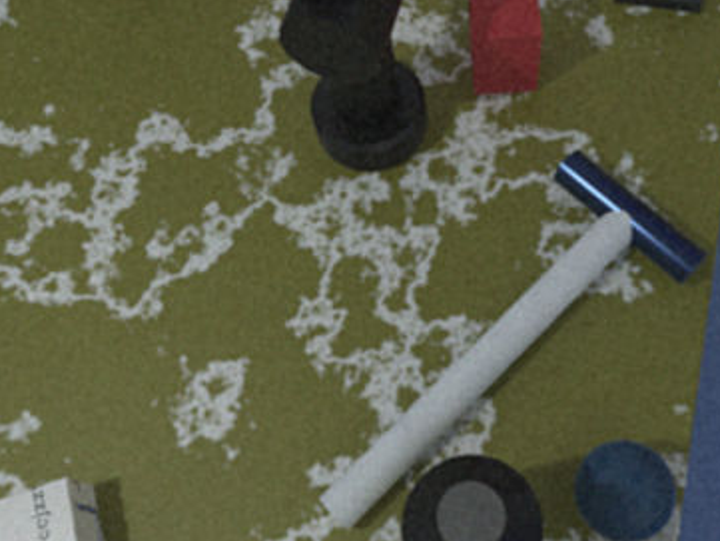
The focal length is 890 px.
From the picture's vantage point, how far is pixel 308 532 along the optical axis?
539 mm

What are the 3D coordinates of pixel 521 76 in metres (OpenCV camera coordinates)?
(0.114, -0.136, 0.612)

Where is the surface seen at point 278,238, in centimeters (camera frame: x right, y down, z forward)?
(-5.5, -2.2, 61.2)

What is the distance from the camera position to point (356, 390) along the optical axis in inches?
22.29

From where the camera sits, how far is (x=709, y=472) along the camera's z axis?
138.0 cm

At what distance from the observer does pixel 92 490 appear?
0.563 metres

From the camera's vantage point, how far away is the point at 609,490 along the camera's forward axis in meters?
0.472

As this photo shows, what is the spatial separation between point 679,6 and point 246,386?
41.1cm

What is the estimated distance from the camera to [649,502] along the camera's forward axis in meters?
0.467

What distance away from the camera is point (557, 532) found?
1.703 feet

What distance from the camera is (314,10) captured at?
0.476 meters

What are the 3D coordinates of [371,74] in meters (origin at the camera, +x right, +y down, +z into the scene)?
(0.007, -0.113, 0.509)

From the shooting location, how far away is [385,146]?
1.938 ft
